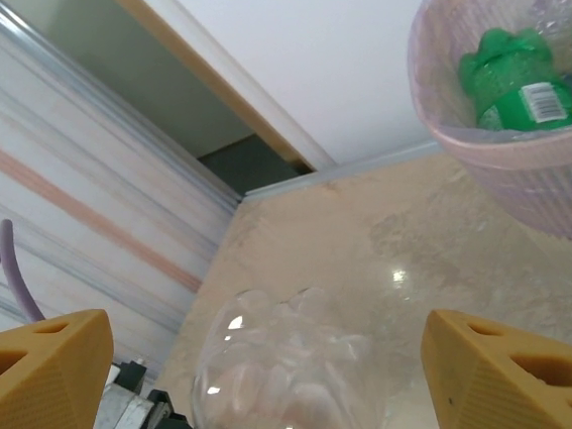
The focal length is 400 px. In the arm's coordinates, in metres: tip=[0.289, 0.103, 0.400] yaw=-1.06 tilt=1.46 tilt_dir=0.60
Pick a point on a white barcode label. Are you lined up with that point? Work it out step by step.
White barcode label: at (545, 106)
Spot straight below the gripper: below the image
Offset right in the image: about 0.119 m
Offset up in the image: about 0.183 m
Image right, in the arm's axes = (cos(yaw), sin(yaw)) = (cos(-1.06), sin(-1.06)) = (0.489, -0.872)
Image up, in the arm's axes = (-sin(yaw), cos(yaw)) = (0.872, 0.489)
Move = offset right * image right + offset up * image up = 0.119 * (0.489, -0.872) + 0.183 * (0.872, 0.489) = (0.218, -0.014) m
Goal = tip + move = (0.289, 0.103) + (0.218, -0.014) = (0.507, 0.089) m
Length of the move = sqrt(0.218^2 + (-0.014)^2) = 0.218 m
Lined up (within 0.02 m)? 0.218 >= 0.02, so no
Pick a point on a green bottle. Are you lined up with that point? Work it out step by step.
Green bottle: at (513, 85)
Spot straight below the gripper: below the image
Offset right in the image: about 0.116 m
Offset up in the image: about 0.209 m
Image right, in the arm's axes = (cos(yaw), sin(yaw)) = (cos(-1.06), sin(-1.06)) = (0.489, -0.872)
Image up, in the arm's axes = (-sin(yaw), cos(yaw)) = (0.872, 0.489)
Move = offset right * image right + offset up * image up = 0.116 * (0.489, -0.872) + 0.209 * (0.872, 0.489) = (0.239, 0.001) m
Goal = tip + move = (0.289, 0.103) + (0.239, 0.001) = (0.528, 0.104) m
Length of the move = sqrt(0.239^2 + 0.001^2) = 0.239 m
Lined up (within 0.02 m)? 0.239 >= 0.02, so no
